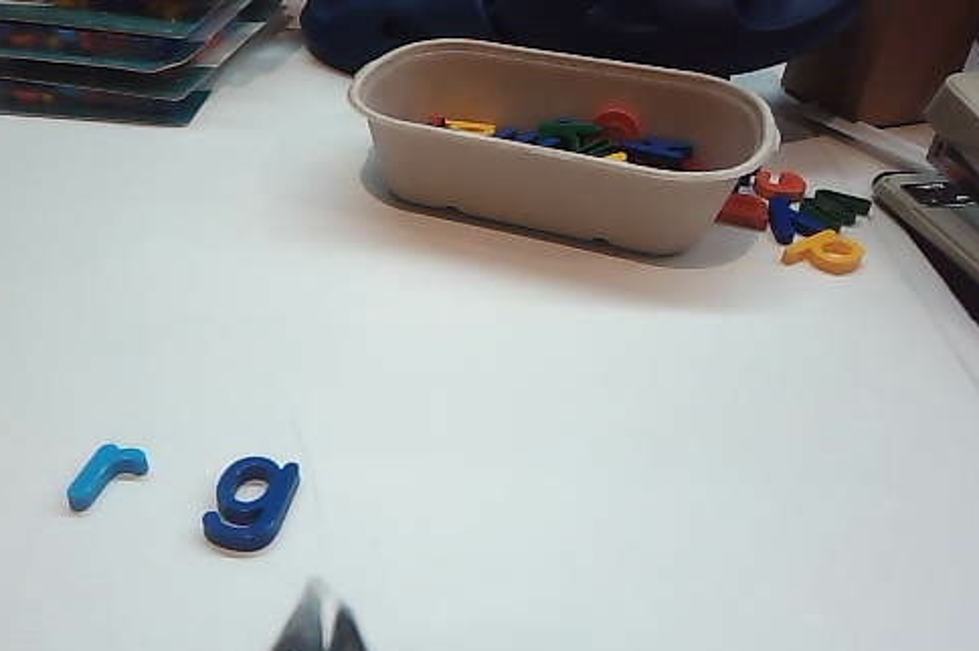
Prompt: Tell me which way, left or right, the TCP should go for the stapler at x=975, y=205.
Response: Right.

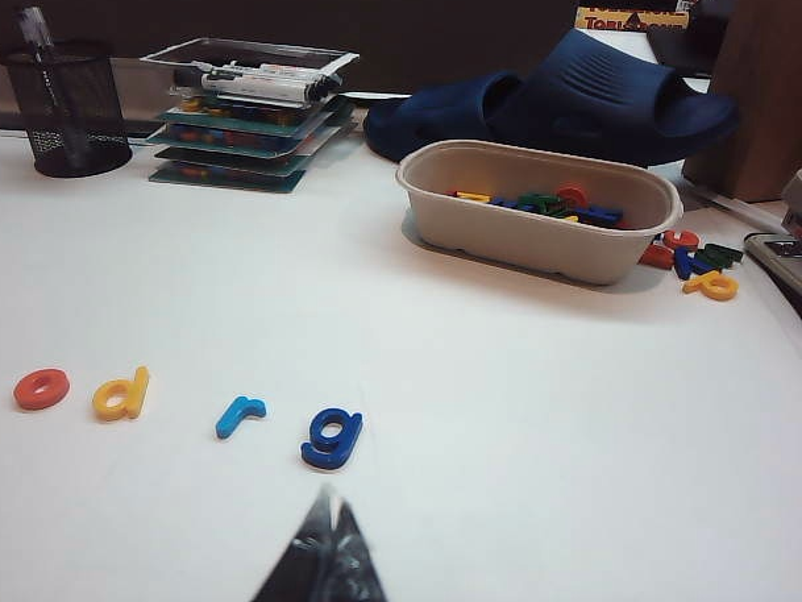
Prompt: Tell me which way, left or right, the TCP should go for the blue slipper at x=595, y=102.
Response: Right.

